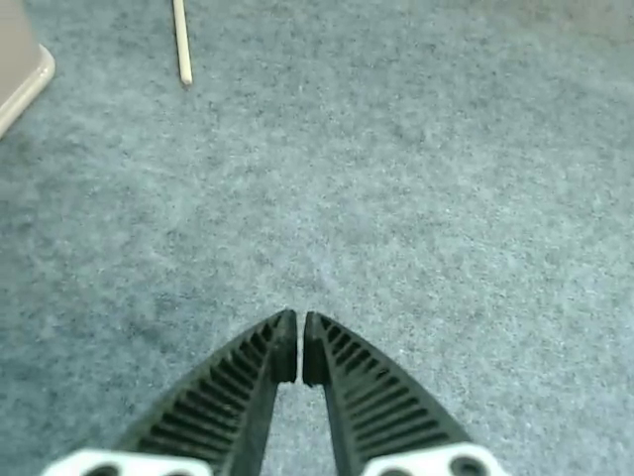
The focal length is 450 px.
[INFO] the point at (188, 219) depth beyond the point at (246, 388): 9.8 cm
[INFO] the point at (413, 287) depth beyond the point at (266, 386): 10.1 cm
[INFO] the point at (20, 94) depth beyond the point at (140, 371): 4.6 cm
